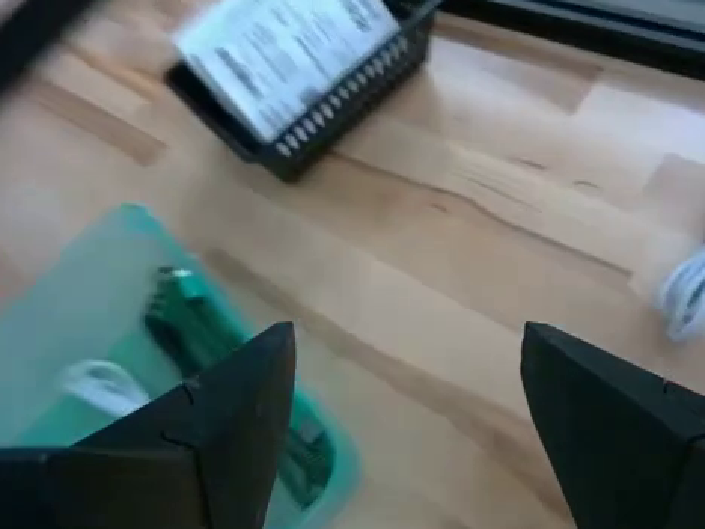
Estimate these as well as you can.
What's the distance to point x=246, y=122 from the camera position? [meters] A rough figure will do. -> 0.30 m.
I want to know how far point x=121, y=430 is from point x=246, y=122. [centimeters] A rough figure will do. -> 26 cm.
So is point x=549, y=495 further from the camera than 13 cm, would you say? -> Yes.
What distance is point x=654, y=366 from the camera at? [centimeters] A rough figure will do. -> 22 cm.
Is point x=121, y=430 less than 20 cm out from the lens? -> Yes.
